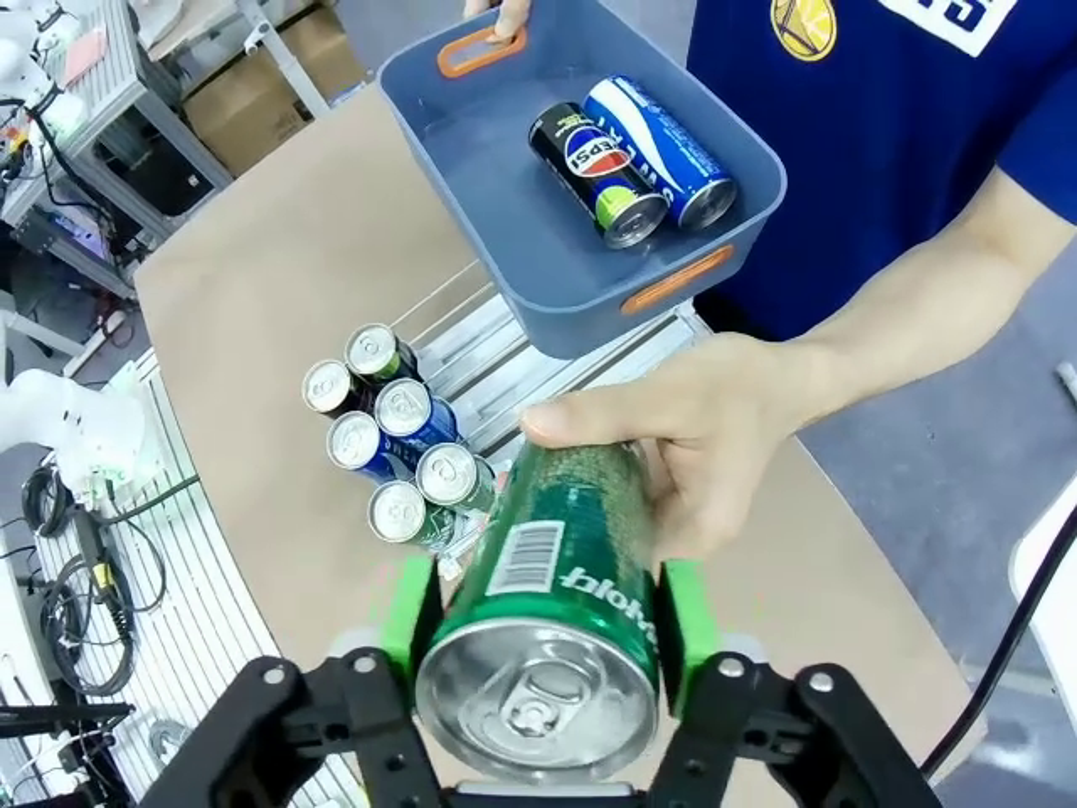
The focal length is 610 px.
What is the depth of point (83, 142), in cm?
123.0
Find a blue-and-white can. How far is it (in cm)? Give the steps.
Pixel: (413, 416)
Edge pixels: (406, 444), (430, 394)
Size in the image = √((430 − 406)² + (444 − 394)²) = 55 px
Real size ≈ 4.8 cm
Distance = focal length × real size / size in the image = 610 × 4.8 / 55 = 53.2 cm
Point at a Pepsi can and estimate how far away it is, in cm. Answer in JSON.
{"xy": [697, 189], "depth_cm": 37.9}
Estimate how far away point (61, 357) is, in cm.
191.0
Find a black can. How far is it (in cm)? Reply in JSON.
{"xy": [626, 209], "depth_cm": 38.5}
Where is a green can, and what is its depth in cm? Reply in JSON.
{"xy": [535, 685], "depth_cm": 10.6}
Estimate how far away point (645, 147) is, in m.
0.396
